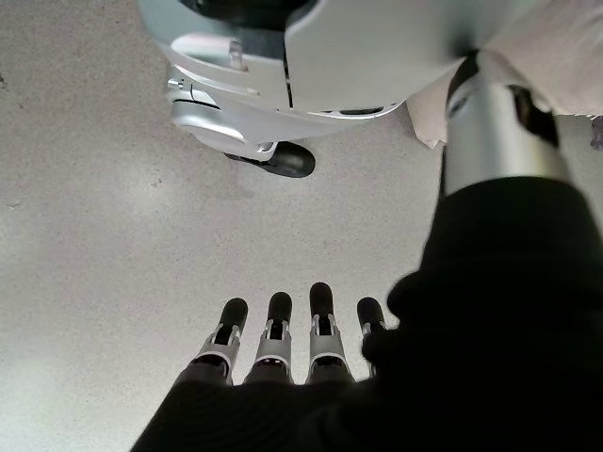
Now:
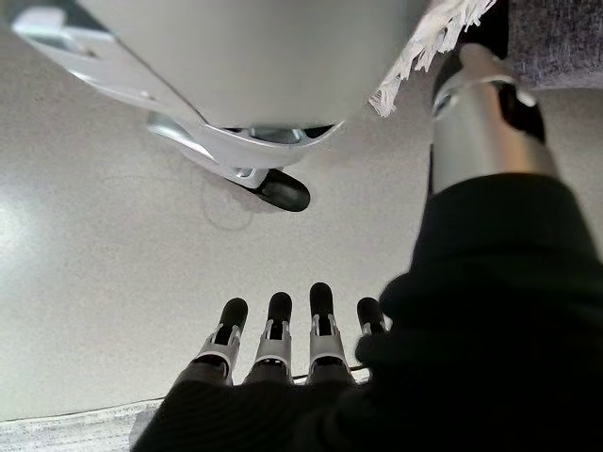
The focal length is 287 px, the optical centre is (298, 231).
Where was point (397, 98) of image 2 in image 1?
hidden
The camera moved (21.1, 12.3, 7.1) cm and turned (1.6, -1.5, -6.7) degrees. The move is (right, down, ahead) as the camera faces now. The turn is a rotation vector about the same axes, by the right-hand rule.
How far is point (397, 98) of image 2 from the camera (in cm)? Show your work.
Same point in image 1: hidden, so can't triangulate
Depth ≈ 56.8 cm
